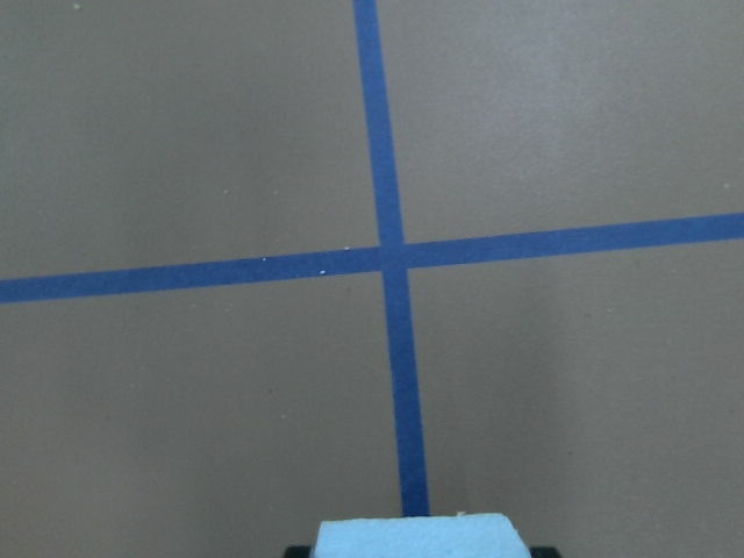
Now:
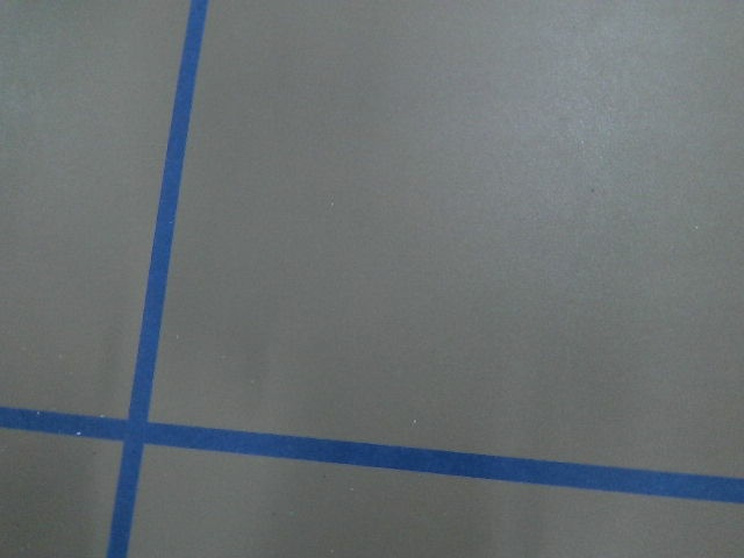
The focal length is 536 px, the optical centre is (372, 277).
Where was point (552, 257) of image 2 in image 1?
out of view
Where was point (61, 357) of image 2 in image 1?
[275, 195]
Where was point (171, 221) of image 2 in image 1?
[374, 24]
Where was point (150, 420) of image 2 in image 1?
[405, 243]
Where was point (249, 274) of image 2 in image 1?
[483, 66]
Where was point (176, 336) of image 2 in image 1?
[412, 147]
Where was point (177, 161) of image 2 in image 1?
out of view
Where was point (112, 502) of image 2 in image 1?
[381, 343]
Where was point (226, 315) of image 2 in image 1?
[467, 114]
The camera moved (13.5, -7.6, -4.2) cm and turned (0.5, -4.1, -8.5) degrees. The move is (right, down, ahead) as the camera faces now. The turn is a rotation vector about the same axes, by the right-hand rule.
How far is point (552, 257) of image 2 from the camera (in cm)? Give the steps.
In image 1: out of view, so can't triangulate
Depth by eye ≈ 24.7 cm
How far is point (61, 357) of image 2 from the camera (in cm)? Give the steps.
In image 1: (275, 195)
Lens distortion: small
With the camera's turn undone = (275, 195) rotated by (-0.5, 4.1, 8.5) degrees = (327, 190)
Disparity in x = 327 − 61 = 266 px
Pixels from centre = 327 − 372 = -45 px
Depth = (focal length × move right − pixels from centre × move ahead) / disparity = (536 × 13.5 − (-45) × (-4.2)) / 266 = (7236 − 189) / 266 = 7047 / 266 = 26.5 cm
